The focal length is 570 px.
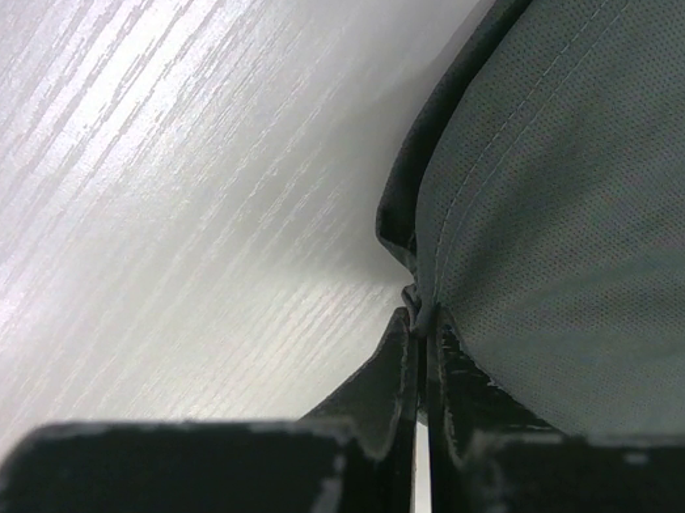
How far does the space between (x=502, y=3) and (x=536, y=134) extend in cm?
3.3

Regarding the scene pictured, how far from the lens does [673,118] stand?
5.46 inches

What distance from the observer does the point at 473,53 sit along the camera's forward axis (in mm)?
134

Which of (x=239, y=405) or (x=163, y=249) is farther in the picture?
(x=239, y=405)

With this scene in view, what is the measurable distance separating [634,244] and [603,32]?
60 mm

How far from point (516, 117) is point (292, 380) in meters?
0.100

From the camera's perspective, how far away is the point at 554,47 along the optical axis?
13.3 centimetres

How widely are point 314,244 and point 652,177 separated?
0.095m

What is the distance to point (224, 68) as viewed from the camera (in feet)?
0.444

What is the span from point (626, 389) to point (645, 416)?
0.017 metres

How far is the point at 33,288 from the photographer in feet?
0.522

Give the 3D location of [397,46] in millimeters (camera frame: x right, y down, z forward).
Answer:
(13, -50, 134)

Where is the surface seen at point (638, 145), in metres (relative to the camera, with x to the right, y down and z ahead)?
(0.079, -0.030, 0.142)

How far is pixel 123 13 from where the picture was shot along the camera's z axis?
13.0 cm

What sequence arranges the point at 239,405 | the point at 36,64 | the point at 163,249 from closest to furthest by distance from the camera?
the point at 36,64 → the point at 163,249 → the point at 239,405

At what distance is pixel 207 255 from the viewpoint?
156 millimetres

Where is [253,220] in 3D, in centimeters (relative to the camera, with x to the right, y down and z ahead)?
(-2.2, -0.9, 15.2)

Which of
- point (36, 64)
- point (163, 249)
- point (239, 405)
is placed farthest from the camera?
point (239, 405)

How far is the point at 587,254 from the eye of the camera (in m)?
0.153

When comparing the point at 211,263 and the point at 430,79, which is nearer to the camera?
the point at 430,79

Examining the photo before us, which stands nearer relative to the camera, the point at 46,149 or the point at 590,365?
the point at 46,149

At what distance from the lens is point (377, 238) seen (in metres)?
0.155

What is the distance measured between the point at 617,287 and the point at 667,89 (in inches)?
2.27
